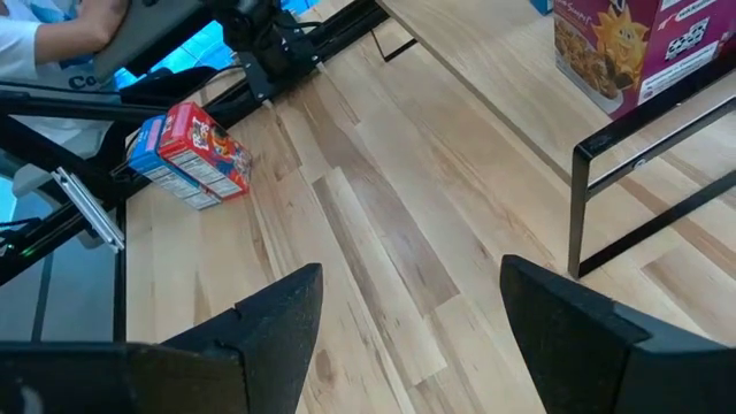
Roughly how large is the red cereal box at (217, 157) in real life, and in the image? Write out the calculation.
Real span ~ 13.0 cm
Edges: (166, 121), (249, 179)
Span in the image = sqrt((249 - 166)**2 + (179 - 121)**2) = 101 px
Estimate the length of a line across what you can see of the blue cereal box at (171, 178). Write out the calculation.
Real span ~ 11.6 cm
Edges: (140, 130), (189, 204)
Span in the image = sqrt((189 - 140)**2 + (204 - 130)**2) = 89 px
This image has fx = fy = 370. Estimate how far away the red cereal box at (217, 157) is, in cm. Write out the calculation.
Distance = focal length * real span / span in the image = 370 * 13.0 / 101 = 47.6 cm
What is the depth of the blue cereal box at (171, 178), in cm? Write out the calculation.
Distance = focal length * real span / span in the image = 370 * 11.6 / 89 = 48.2 cm
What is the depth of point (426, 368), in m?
0.330
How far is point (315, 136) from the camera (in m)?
0.541
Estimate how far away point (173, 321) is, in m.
0.473
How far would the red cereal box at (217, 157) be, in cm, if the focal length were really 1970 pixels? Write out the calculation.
Distance = focal length * real span / span in the image = 1970 * 13.0 / 101 = 253.6 cm
